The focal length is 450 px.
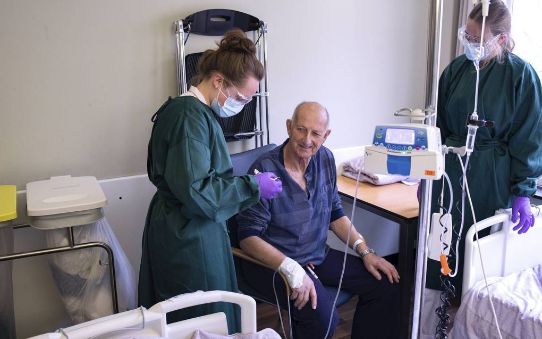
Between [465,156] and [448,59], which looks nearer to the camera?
[465,156]

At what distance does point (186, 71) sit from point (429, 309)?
1605 mm

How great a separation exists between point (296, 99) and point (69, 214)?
1.46 m

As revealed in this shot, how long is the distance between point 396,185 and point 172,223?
151 cm

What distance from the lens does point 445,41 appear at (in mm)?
2998

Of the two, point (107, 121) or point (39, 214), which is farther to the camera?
point (107, 121)

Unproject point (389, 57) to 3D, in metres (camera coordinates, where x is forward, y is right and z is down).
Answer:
(2.87, 0.76, -0.72)

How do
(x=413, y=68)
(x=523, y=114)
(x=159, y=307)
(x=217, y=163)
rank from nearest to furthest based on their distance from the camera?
(x=159, y=307), (x=217, y=163), (x=523, y=114), (x=413, y=68)

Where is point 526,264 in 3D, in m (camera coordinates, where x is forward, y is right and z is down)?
(1.80, 1.02, 0.38)

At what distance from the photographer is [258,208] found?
175cm

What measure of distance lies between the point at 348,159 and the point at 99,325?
6.78 ft

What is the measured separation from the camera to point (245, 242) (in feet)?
5.74

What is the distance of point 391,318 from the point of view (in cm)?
185

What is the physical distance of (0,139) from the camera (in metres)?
1.92

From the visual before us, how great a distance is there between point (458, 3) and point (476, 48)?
150cm

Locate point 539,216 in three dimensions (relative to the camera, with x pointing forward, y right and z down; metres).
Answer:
(1.84, 1.10, 0.19)

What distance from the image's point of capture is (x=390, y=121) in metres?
2.98

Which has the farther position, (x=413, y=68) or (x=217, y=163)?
(x=413, y=68)

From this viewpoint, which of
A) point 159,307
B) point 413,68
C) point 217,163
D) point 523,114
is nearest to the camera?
point 159,307

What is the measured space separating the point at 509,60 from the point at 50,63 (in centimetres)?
194

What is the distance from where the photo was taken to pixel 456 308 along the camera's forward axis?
254 centimetres

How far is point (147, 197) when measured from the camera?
2.27 m

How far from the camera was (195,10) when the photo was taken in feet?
7.32
